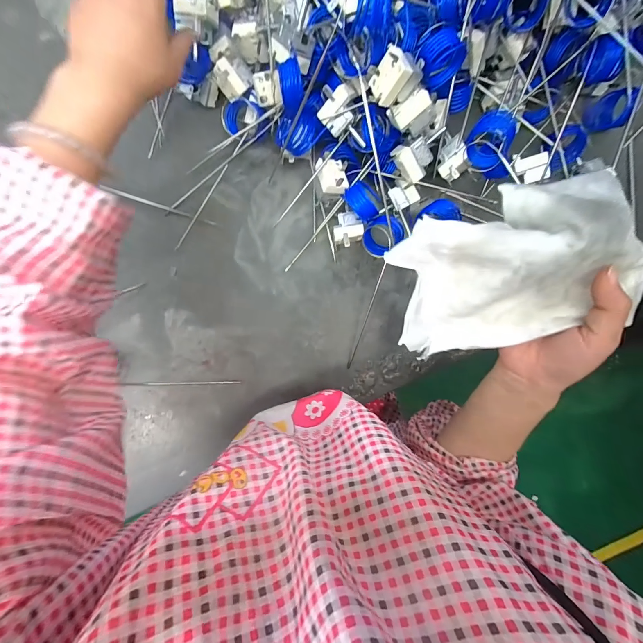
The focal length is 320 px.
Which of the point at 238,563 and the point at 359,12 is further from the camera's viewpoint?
the point at 359,12

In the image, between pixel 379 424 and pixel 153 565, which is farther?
pixel 379 424

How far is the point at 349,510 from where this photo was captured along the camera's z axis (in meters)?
0.208

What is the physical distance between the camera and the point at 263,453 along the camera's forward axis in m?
0.246

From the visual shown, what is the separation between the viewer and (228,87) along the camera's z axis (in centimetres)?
36.1

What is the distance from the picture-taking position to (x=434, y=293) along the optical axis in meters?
0.292

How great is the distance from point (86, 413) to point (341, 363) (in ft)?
0.862

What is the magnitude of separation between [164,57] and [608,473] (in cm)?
144.8

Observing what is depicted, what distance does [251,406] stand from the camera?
407 mm

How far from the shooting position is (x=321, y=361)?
0.409 m

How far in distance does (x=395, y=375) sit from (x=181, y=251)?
0.310m

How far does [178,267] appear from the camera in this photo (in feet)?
1.304

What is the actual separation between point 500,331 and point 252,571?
24.7 cm

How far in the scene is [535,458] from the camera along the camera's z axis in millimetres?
1294

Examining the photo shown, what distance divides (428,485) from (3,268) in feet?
0.949

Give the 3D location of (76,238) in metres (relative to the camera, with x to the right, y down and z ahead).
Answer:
(-0.149, -0.050, 0.198)

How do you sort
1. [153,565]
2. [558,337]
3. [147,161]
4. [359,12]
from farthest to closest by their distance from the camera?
1. [147,161]
2. [359,12]
3. [558,337]
4. [153,565]

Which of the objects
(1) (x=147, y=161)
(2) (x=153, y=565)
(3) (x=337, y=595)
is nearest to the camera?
(3) (x=337, y=595)

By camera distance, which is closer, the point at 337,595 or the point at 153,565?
the point at 337,595

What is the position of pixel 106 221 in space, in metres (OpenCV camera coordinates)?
(-0.138, -0.064, 0.209)

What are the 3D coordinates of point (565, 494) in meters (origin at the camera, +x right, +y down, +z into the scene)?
(0.920, 0.650, 1.168)

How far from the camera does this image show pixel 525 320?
0.249 metres

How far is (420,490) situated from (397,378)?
0.218 meters
